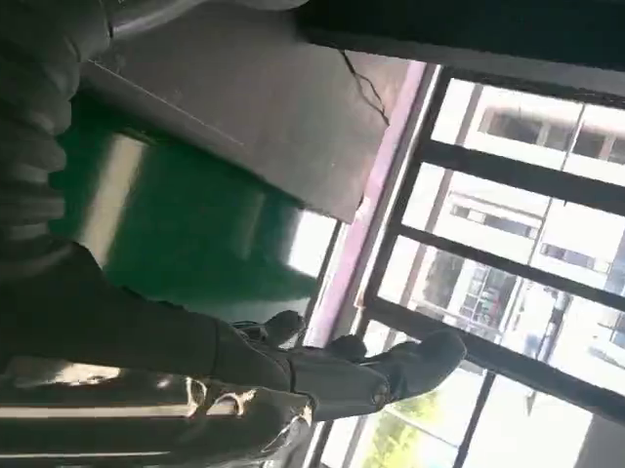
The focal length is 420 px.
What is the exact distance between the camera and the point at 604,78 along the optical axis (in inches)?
11.42

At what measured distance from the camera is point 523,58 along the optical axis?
318mm

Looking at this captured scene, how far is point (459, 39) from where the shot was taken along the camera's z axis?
0.338 m

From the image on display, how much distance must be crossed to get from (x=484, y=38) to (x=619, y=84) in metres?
0.107

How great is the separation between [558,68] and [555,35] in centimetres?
2.4

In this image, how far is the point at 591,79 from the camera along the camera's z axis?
0.300 meters

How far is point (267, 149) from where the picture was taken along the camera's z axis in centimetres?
44.0

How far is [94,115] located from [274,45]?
0.167 m

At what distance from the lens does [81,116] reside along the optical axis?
1.004 feet

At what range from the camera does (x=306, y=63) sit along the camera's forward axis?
0.441 metres

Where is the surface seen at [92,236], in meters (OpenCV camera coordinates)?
(-0.170, 0.002, 0.345)

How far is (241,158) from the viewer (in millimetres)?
409

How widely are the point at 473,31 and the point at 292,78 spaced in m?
0.179

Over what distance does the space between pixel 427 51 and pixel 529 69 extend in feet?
0.286

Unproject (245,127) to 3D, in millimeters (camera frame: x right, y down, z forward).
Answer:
(-60, -98, 395)

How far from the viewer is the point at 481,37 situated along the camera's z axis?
33.1 centimetres

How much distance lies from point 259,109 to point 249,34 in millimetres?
67

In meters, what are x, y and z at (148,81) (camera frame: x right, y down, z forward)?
(-0.109, -0.102, 0.294)
